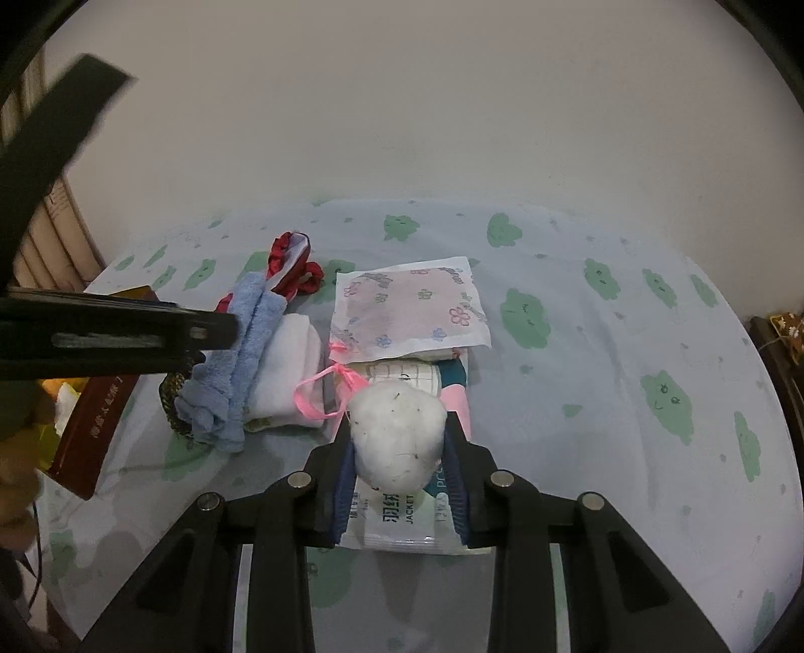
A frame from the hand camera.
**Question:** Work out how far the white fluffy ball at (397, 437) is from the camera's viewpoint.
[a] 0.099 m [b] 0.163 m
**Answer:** a

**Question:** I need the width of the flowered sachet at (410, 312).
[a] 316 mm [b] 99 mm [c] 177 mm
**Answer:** b

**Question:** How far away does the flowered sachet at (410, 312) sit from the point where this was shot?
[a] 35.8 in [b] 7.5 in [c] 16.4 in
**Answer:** b

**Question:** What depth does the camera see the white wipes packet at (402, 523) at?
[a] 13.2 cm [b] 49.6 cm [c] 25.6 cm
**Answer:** a

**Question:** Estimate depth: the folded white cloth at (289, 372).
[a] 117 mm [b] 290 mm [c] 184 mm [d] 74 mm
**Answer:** c

